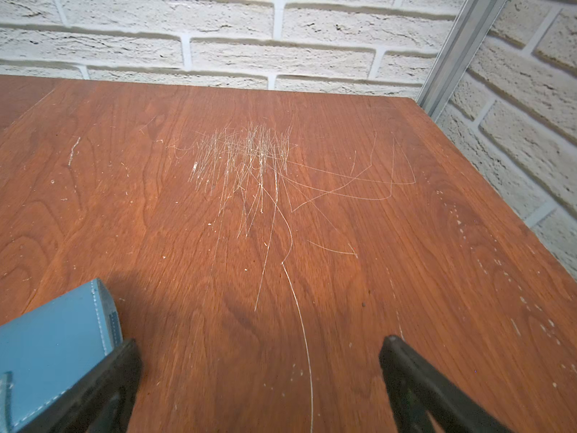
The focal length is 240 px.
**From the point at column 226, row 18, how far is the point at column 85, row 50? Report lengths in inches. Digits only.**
9.0

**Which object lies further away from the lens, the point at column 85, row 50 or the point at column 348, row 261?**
point at column 85, row 50

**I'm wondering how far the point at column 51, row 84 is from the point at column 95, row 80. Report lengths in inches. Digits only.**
2.5

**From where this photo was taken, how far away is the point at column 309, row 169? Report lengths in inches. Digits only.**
11.4

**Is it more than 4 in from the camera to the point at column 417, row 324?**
Yes.

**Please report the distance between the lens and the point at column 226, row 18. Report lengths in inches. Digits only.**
13.6

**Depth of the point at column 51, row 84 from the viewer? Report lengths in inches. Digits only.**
13.3

